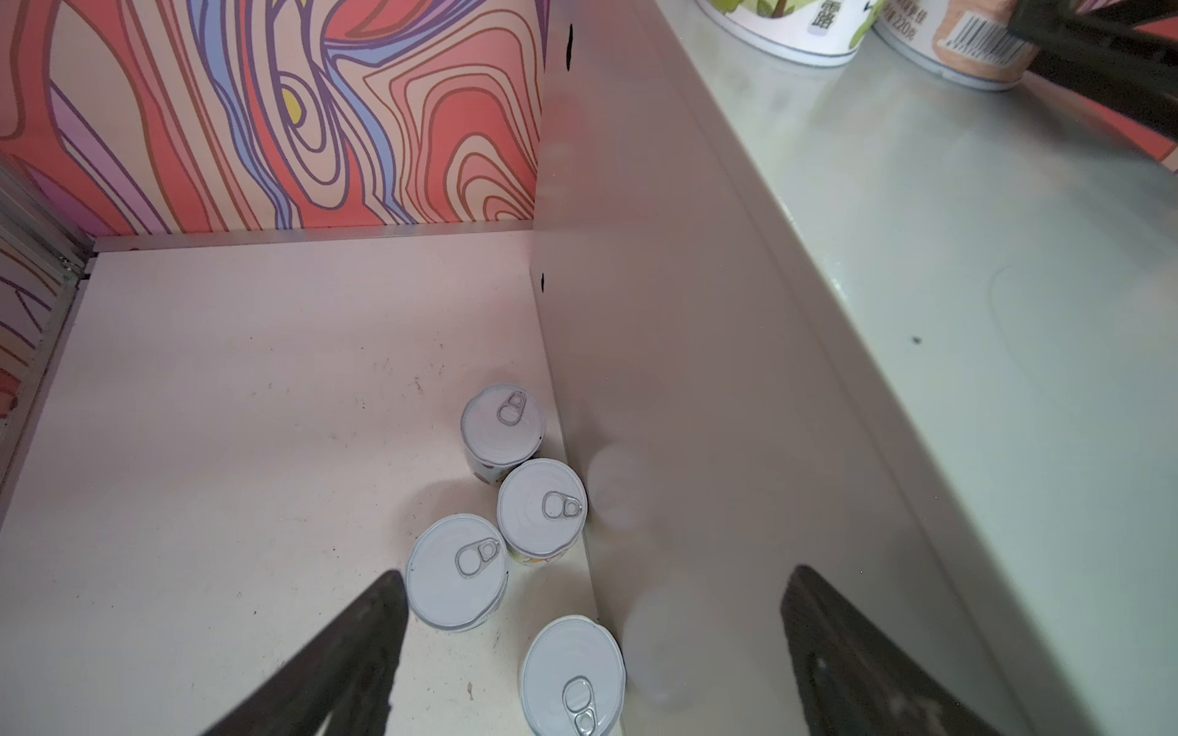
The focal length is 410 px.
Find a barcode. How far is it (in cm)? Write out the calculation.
Location: (979, 39)
Edges: (954, 28), (1019, 55)
Apparent size = sqrt((1019 - 954)^2 + (55 - 28)^2) = 70 px
Physical size: about 2.8 cm
Depth = focal length * physical size / apparent size = 410 * 2.8 / 70 = 16.4 cm
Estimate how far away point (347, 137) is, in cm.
46.2
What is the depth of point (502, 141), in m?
0.516
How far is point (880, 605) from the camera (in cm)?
9.2
